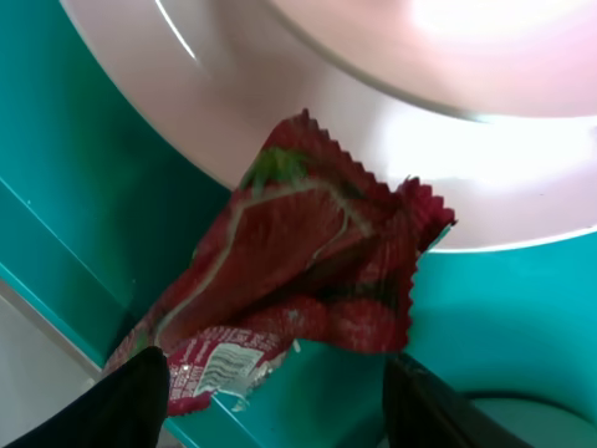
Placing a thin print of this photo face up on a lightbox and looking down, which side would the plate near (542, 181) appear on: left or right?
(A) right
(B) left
A
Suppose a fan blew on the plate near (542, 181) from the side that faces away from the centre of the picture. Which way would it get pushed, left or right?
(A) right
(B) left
B
